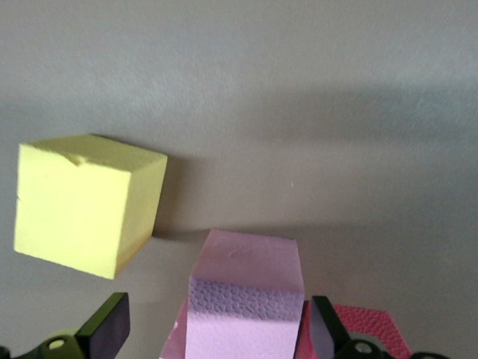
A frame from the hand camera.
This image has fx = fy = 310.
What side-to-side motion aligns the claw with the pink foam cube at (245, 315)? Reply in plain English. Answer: The lateral offset of the pink foam cube at (245, 315) from the gripper fingertips is 0.013 m to the right.
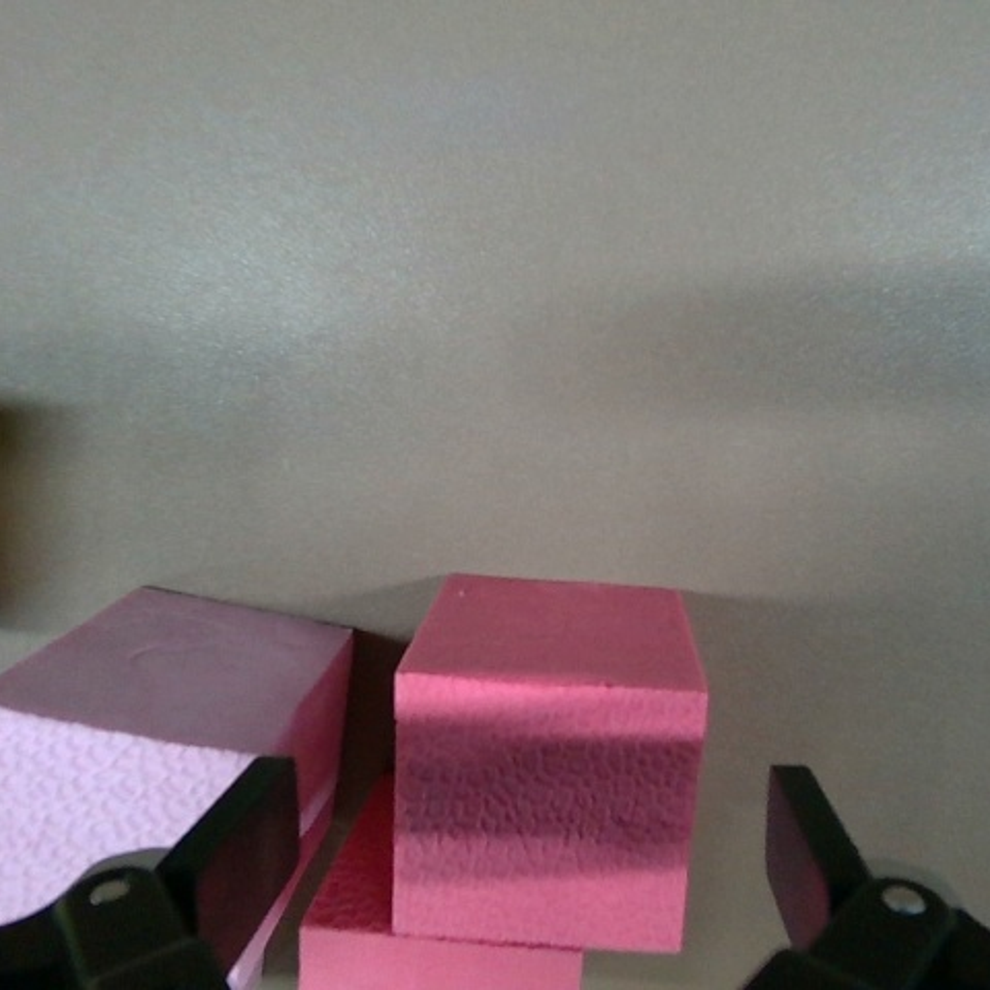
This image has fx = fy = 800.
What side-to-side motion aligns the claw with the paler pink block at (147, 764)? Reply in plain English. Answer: The lateral offset of the paler pink block at (147, 764) from the gripper fingertips is 0.074 m to the left.
